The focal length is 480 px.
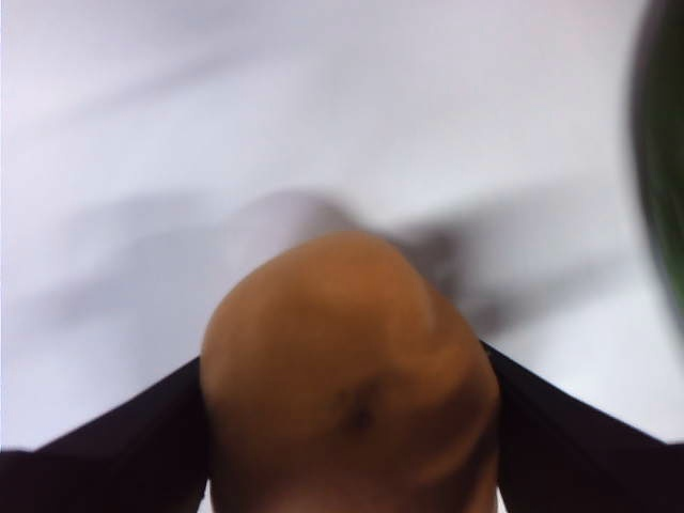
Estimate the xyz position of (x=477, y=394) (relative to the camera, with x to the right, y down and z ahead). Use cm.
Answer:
(2.4, 2.6, 9.2)

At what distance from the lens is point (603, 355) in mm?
166

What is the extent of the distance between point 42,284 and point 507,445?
0.464ft

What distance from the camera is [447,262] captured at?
15.6 cm

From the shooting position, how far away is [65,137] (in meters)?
0.144

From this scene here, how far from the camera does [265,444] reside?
0.081 meters

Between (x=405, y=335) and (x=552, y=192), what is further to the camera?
(x=552, y=192)

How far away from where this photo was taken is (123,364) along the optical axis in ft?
0.519

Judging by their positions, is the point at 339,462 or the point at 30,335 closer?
the point at 339,462

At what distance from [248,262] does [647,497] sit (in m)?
0.118

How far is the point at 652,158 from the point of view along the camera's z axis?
0.485 ft

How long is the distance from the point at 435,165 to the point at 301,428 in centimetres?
9.7

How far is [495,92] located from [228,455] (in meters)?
0.124

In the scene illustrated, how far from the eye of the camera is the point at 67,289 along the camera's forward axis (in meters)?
0.153

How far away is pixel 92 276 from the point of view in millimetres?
152

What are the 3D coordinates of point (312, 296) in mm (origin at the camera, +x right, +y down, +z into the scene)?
(-7, 7, 89)

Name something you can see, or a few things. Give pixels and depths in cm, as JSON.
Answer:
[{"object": "potato", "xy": [353, 375], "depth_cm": 8.3}]
